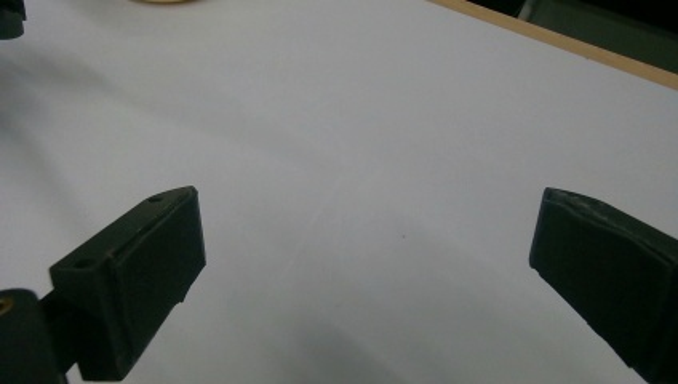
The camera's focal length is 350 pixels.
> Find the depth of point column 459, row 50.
approx. 11.8 inches
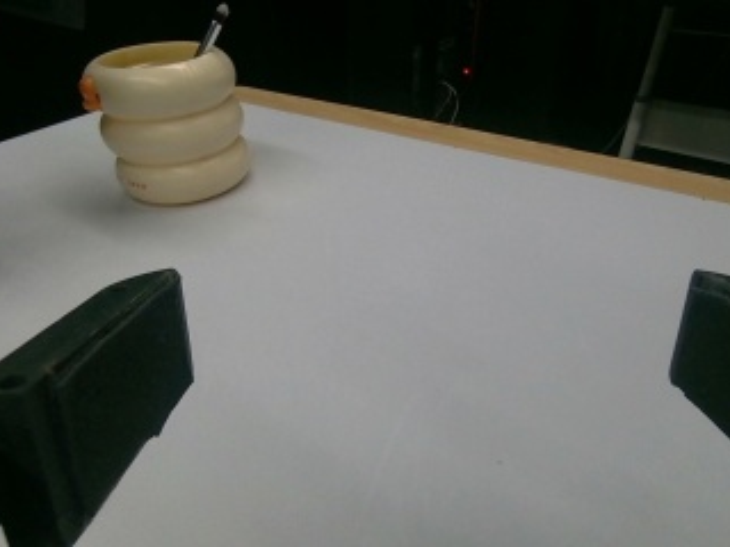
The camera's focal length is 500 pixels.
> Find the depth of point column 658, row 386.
approx. 8.6 inches
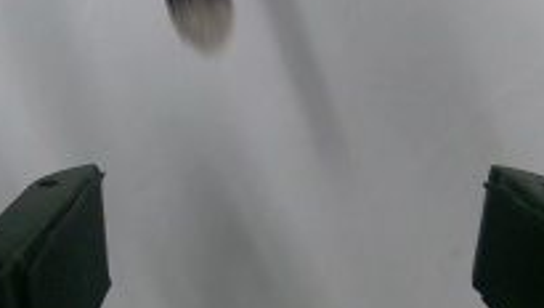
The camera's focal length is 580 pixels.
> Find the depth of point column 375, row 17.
approx. 6.0 inches
